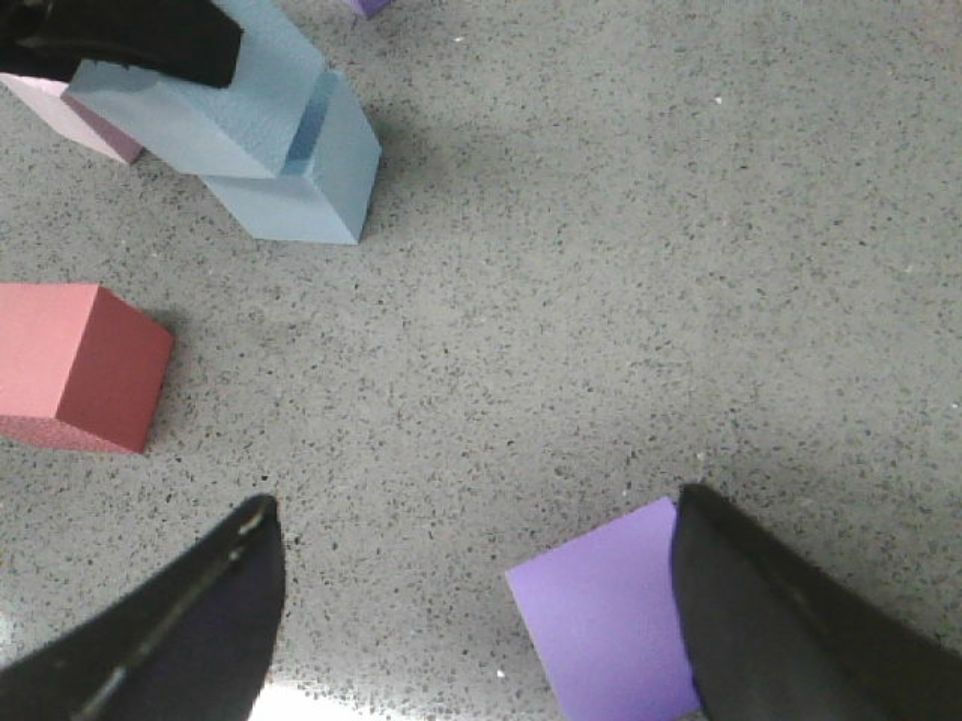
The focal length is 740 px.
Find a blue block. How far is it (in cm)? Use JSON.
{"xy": [319, 199], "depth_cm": 34.5}
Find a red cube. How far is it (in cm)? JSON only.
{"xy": [84, 356], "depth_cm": 32.1}
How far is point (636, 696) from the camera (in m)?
0.227
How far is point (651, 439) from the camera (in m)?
0.317
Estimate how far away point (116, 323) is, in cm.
33.8
